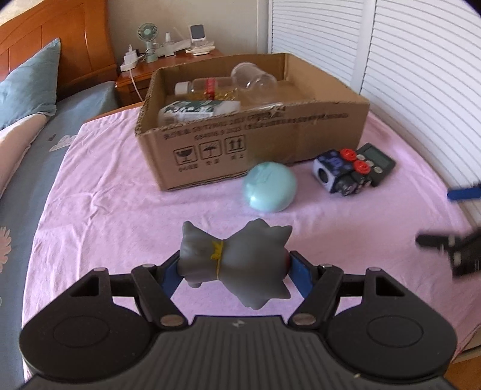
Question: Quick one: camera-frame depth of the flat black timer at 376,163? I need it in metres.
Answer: Maybe 0.242 m.

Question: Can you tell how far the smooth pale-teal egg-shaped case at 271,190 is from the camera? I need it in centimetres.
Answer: I'd estimate 20.2 cm.

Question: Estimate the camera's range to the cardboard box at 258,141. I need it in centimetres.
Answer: The camera is 21.3 cm from the cardboard box at 258,141.

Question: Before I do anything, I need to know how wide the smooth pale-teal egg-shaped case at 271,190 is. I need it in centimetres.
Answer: Around 5.1 cm across.

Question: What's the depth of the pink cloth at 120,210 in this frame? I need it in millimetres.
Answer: Roughly 221 mm from the viewpoint.

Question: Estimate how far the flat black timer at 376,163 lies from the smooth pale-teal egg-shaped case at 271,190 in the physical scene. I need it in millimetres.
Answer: About 155 mm.

